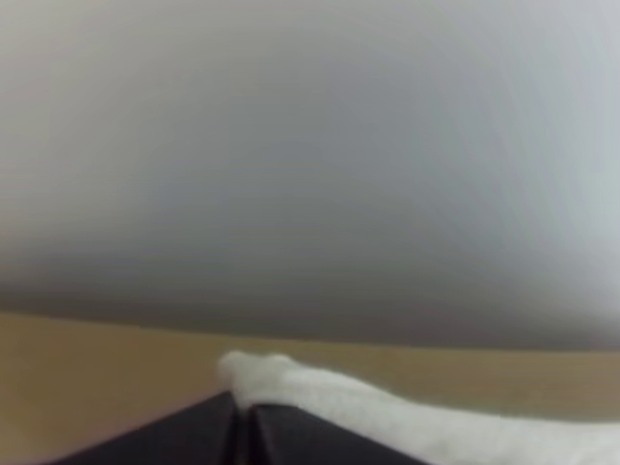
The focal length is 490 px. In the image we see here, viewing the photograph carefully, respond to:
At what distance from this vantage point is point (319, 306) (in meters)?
0.398

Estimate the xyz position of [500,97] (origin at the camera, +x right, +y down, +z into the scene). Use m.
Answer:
(0.133, -0.094, 0.310)

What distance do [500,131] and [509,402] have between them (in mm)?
183

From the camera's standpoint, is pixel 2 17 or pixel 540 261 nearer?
pixel 2 17

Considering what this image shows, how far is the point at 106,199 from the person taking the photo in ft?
1.130

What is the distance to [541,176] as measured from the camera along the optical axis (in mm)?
341

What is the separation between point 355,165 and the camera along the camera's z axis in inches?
13.25

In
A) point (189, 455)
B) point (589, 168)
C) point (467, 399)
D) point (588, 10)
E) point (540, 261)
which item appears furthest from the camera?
point (540, 261)

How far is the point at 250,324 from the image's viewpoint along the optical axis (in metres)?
0.408

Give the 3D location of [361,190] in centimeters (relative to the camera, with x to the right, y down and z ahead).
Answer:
(3.7, -3.0, 34.7)

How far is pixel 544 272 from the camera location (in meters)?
0.387

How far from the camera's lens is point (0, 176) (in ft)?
1.083

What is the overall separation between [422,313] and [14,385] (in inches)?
12.41

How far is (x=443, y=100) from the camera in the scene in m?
0.312

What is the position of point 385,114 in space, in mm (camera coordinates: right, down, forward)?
(51, -79, 317)

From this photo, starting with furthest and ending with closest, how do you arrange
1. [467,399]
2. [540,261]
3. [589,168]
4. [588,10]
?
1. [540,261]
2. [589,168]
3. [588,10]
4. [467,399]

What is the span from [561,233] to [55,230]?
1.363 feet

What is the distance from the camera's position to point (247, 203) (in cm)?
35.0

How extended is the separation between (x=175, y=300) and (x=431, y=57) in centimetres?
27.6

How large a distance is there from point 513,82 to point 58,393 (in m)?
0.340

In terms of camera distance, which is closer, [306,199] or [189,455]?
[189,455]

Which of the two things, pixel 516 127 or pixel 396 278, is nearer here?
pixel 516 127

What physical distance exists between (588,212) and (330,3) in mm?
260
